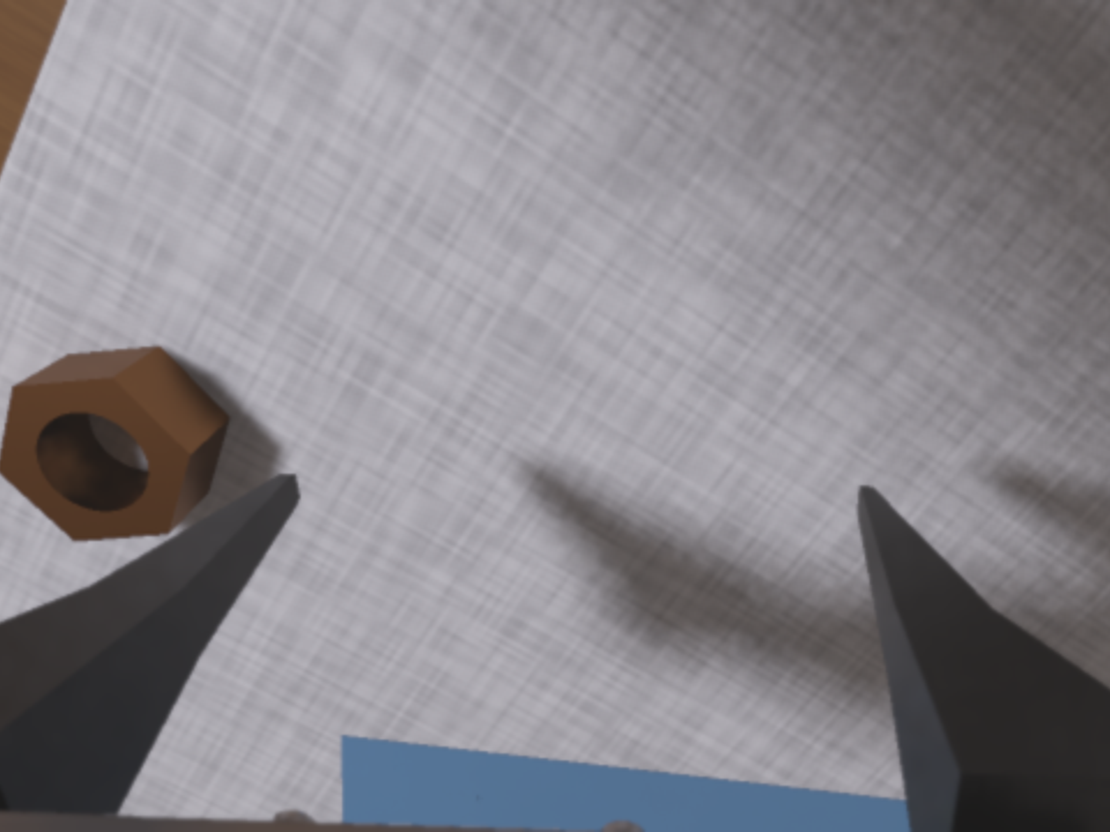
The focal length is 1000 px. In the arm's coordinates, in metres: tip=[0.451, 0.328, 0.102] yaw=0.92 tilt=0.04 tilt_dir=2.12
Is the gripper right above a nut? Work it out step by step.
Nut: pixel (82, 463)
Spot straight below the gripper: (603, 385)
Error right in the image ≈ -0.122 m
Error up in the image ≈ -0.018 m
Image right, in the arm's axes = (cos(yaw), sin(yaw)) = (cos(0.92), sin(0.92)) = (0.606, 0.796)
Image up, in the arm's axes = (-sin(yaw), cos(yaw)) = (-0.796, 0.606)
Move = error right × image right + error up × image up = -0.122 × (0.606, 0.796) + (-0.018) × (-0.796, 0.606) = (-0.060, -0.108) m
New position = tip + move = (0.451, 0.328) + (-0.060, -0.108) = (0.391, 0.220) m
Distance to move = √((-0.060)² + (-0.108)²) = 0.124 m
Lined up (within 0.02 m)? 0.124 ≥ 0.02, so no
